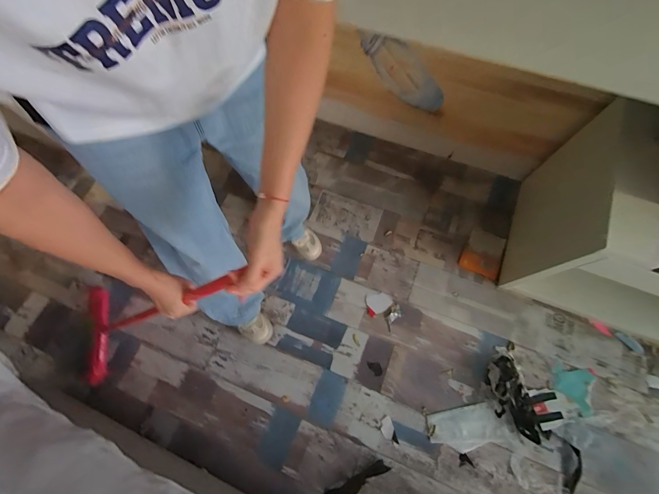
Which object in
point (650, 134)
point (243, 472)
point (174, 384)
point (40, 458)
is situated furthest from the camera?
point (174, 384)

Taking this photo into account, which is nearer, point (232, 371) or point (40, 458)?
point (40, 458)

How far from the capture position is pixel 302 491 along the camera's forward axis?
2.941 ft

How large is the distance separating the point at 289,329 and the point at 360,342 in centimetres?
26.8

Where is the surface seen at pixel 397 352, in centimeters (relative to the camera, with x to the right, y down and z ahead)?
(24.0, 37.6, 103.8)

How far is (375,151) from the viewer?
1336 mm

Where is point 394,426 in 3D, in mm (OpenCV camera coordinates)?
(211, 586, 952)

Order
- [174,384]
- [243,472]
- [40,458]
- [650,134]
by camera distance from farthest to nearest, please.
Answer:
[174,384], [243,472], [650,134], [40,458]

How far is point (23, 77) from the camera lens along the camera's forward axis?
21.0 centimetres

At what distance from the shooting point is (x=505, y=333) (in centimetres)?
102.4

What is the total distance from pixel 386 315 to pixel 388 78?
89.5 centimetres

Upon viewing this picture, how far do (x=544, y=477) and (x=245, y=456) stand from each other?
909mm

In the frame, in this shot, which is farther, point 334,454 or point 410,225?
point 410,225

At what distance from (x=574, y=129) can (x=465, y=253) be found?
52.3 centimetres

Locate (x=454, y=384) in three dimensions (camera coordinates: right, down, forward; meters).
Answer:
(0.421, 0.461, 0.980)

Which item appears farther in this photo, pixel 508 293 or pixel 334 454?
pixel 508 293

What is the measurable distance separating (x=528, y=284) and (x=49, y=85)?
4.010 feet

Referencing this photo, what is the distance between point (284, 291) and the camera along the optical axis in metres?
1.137

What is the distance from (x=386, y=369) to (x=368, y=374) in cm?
6.4

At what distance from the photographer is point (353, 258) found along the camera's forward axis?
1.179 m

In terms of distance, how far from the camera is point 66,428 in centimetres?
71.2

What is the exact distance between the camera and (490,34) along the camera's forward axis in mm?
664

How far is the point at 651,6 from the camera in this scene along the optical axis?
1.658ft
